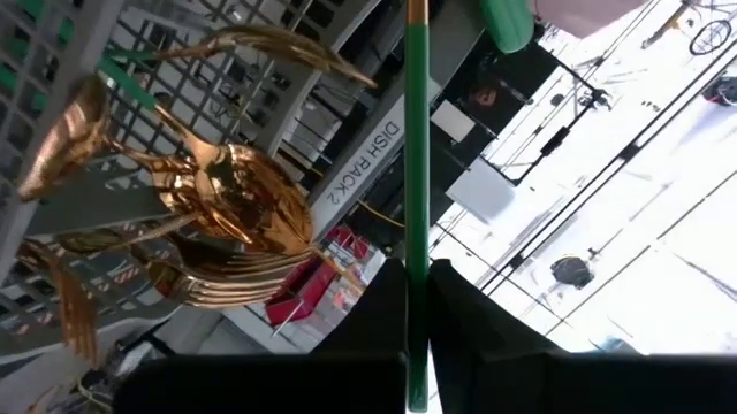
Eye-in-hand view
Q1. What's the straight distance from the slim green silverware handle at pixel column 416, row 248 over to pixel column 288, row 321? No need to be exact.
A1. 347 centimetres

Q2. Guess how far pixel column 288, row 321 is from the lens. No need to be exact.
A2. 333 centimetres

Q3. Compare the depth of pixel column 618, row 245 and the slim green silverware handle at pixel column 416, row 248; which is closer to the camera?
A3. the slim green silverware handle at pixel column 416, row 248

